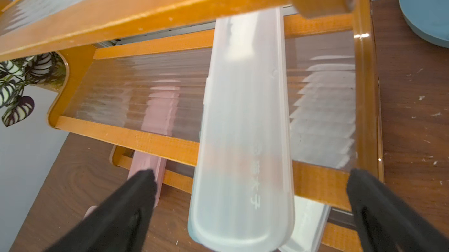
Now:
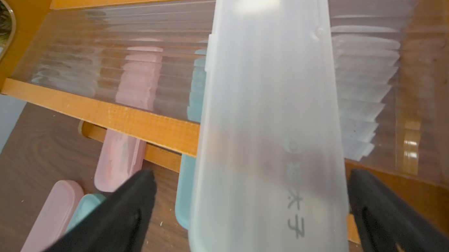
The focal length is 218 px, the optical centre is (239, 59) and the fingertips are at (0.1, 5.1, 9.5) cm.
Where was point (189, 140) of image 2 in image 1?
[192, 154]
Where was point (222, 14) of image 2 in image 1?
[215, 62]
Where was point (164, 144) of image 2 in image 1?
[176, 159]
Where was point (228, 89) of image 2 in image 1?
[219, 115]
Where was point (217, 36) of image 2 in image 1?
[212, 78]
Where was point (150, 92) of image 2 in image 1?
[169, 121]
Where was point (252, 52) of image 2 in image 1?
[235, 88]
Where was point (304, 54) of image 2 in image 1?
[266, 89]
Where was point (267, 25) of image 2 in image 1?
[244, 69]
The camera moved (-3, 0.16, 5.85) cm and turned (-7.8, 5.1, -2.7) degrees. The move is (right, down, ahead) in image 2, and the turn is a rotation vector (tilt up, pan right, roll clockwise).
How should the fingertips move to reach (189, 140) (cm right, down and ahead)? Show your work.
Same point in image 1: (192, 154)
Lens distortion: small, but non-square pixels can throw off triangulation
Estimated depth: about 14.3 cm
Right of the camera: about -3.3 cm
Down from the camera: about 5.0 cm
Offset = (right, down, depth) - fingertips = (-3.3, 5.0, 14.3) - (0.1, 5.1, 9.5) = (-3.4, -0.1, 4.8) cm
Between the fingers? no
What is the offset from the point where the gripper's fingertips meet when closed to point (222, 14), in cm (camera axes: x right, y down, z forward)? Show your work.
Same point in image 1: (215, 62)
Lens distortion: small
With the camera's turn undone = (215, 62) rotated by (7.8, -5.1, 2.7) degrees = (195, 30)
Shift in x = 195 - 222 = -27 px
Pixels from centre = 195 - 239 = -44 px
Depth = (focal length * move right - pixels from centre * move ahead) / shift = (218 * (-3) - (-44) * 5.85) / (-27) = (-654 - (-257.4)) / (-27) = -396.6 / (-27) = 14.7 cm
Right of the camera = (x - centre x) * depth / focal length = (222 - 239) * 14.7 / 218 = -1.1 cm
Down from the camera = (y - centre y) * depth / focal length = (14 - 59) * 14.7 / 218 = -3.0 cm
Offset = (right, down, depth) - fingertips = (-1.1, -3.0, 14.7) - (0.1, 5.1, 9.5) = (-1.2, -8.1, 5.2) cm
Between the fingers? no
